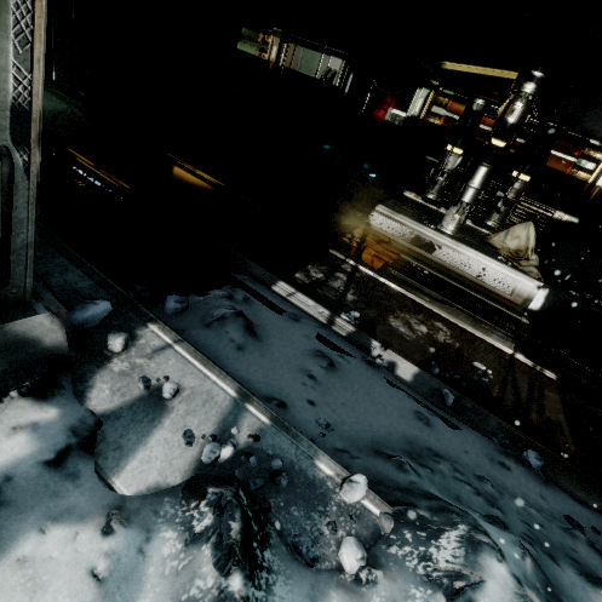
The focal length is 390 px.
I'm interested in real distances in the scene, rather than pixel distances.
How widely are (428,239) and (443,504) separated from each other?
5.37 meters

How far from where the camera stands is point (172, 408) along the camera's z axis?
5.67 feet

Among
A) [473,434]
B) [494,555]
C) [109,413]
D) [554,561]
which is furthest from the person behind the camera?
[473,434]

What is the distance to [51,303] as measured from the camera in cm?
156

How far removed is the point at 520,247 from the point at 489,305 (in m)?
1.80

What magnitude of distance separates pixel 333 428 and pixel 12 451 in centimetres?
169

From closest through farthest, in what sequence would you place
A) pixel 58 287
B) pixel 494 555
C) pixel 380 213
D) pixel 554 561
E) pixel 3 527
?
1. pixel 3 527
2. pixel 494 555
3. pixel 554 561
4. pixel 58 287
5. pixel 380 213

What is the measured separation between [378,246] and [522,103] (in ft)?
9.19

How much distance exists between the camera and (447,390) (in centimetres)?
326

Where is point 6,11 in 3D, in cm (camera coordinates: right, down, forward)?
(-68, -67, 91)

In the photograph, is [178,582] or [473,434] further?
[473,434]

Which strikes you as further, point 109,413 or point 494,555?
point 109,413

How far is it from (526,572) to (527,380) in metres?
3.10

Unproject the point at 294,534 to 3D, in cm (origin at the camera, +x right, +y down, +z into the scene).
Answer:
(-2, 88, 141)

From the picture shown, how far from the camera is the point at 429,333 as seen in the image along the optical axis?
427 centimetres

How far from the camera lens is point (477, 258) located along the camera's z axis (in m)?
6.20

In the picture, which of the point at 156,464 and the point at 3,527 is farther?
the point at 156,464

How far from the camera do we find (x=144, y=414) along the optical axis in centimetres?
165

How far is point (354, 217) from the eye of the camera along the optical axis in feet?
22.5

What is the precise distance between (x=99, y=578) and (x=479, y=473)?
230cm

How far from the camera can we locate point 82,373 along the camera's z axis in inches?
68.1

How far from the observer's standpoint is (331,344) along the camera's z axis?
3.38m

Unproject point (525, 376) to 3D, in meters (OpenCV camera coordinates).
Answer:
(2.38, 0.81, 4.16)
